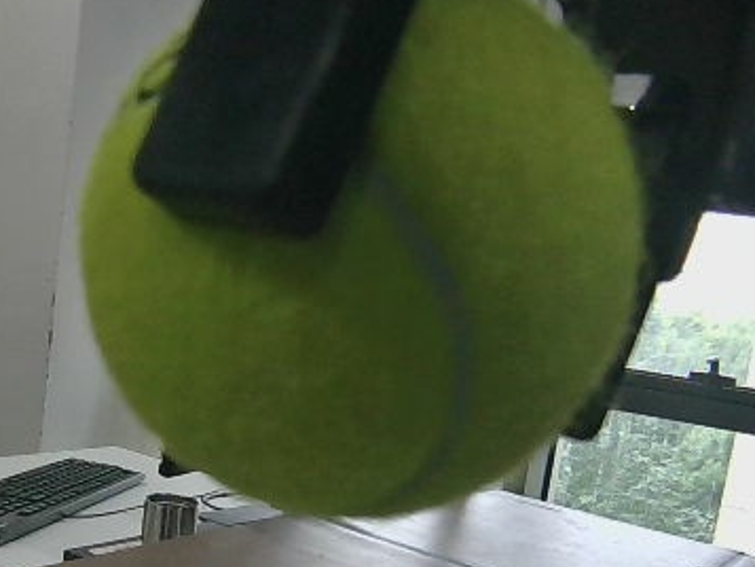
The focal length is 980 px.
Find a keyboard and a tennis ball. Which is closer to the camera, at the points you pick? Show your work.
Keyboard: at (1, 510), depth ≈ 129.2 cm
Tennis ball: at (373, 367), depth ≈ 12.0 cm
Comparison: 12.0 < 129.2
Answer: tennis ball
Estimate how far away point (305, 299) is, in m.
0.121
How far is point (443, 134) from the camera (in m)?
0.121
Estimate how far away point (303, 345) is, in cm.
11.9
